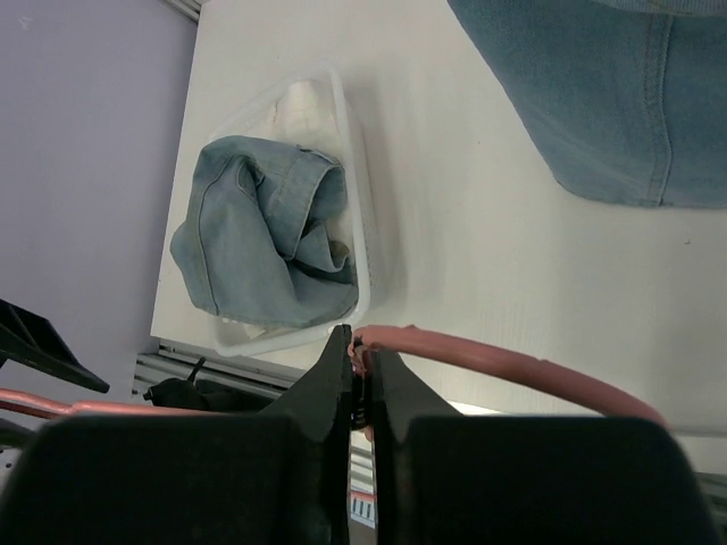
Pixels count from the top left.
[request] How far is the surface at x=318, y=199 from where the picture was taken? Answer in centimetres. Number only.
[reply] 51.0
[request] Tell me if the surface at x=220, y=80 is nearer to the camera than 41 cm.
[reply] No
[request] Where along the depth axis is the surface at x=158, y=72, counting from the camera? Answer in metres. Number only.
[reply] 0.900
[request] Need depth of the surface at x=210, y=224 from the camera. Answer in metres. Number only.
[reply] 0.490
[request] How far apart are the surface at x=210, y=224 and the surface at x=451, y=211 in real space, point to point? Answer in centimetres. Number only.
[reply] 28.2
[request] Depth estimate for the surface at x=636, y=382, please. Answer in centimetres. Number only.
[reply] 41.5
